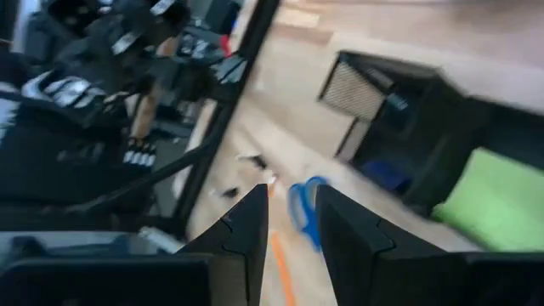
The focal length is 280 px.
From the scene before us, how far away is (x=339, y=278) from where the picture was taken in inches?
3.23

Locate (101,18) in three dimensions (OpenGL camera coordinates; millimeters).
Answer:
(-193, 152, -312)

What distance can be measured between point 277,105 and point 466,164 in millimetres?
321

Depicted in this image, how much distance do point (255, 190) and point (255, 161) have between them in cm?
41.3

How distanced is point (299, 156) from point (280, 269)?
17.1 cm

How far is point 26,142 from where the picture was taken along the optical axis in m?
2.784

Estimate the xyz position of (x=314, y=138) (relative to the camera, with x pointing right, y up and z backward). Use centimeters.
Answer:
(6.4, 1.9, -41.2)

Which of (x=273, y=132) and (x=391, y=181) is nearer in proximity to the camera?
(x=391, y=181)

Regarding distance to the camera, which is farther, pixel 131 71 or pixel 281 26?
pixel 281 26

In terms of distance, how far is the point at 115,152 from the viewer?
5.591 ft

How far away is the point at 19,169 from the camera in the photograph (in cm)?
277.1

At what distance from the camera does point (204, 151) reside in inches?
25.53

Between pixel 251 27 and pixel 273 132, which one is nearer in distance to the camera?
pixel 273 132

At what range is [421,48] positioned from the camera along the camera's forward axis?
0.305m

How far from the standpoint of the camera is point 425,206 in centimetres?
24.5

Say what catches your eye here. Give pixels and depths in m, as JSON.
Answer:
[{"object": "scissors", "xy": [303, 208], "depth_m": 0.391}]

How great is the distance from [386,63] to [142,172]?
1841mm

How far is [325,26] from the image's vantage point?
442mm
